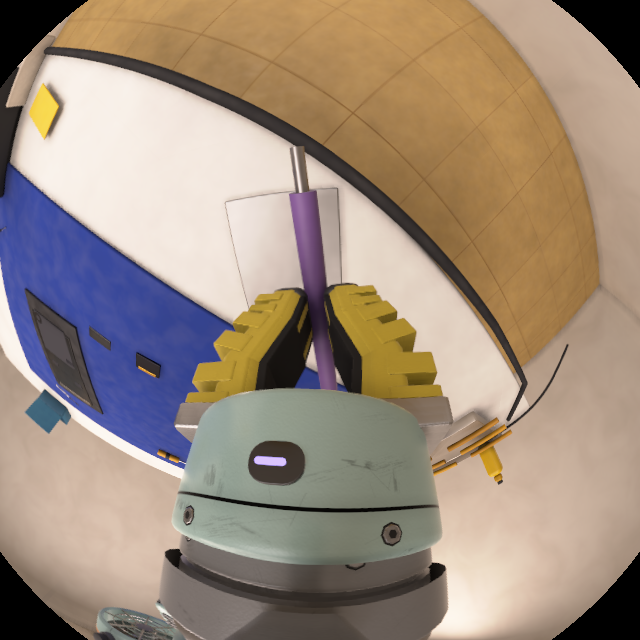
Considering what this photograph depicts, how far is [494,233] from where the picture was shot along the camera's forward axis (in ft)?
3.040

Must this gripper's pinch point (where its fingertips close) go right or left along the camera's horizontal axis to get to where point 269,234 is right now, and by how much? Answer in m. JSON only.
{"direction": "left", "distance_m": 0.053}

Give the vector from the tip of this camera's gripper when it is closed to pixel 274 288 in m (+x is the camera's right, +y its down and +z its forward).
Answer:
(-0.053, -0.039, 0.160)

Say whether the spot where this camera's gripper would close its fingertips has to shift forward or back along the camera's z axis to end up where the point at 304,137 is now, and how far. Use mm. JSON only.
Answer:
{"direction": "forward", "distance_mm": 58}

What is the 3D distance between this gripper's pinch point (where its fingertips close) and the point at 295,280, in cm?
16.4

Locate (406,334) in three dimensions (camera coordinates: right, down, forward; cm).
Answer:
(3.0, 0.5, 8.0)

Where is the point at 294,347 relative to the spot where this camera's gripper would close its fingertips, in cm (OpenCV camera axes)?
(-1.0, 1.0, -1.9)

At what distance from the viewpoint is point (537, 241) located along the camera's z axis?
3.025ft

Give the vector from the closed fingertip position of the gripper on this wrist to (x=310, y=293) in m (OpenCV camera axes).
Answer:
(-0.004, -0.014, -0.004)

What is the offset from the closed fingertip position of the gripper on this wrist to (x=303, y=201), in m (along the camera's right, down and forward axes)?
(-0.006, -0.050, -0.030)

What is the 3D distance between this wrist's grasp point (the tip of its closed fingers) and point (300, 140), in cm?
17.9

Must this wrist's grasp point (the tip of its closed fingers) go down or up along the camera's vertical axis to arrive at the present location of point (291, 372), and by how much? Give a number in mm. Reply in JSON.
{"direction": "down", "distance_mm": 21}

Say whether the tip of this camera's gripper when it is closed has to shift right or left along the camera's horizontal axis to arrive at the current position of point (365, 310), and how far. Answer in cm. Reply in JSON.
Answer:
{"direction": "right", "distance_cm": 1.9}

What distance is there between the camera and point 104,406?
472mm

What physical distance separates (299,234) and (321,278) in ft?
0.077

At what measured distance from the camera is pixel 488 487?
1.235 m

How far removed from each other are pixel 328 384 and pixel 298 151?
13.4 cm

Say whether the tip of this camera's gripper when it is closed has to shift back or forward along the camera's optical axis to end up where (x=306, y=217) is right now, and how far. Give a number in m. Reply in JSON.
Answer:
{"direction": "back", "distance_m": 0.026}

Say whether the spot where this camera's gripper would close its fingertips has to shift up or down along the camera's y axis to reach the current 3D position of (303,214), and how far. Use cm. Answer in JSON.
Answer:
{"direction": "up", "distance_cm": 4.5}
